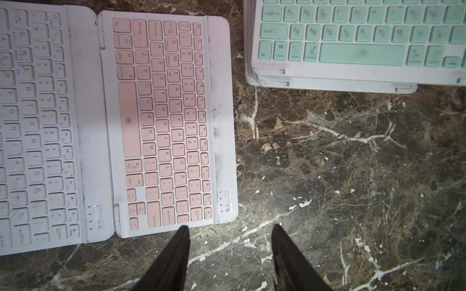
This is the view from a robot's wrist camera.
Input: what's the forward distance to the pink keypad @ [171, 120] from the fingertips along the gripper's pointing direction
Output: Around 13.4 cm forward.
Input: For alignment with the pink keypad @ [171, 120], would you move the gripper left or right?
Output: Left, that's it.
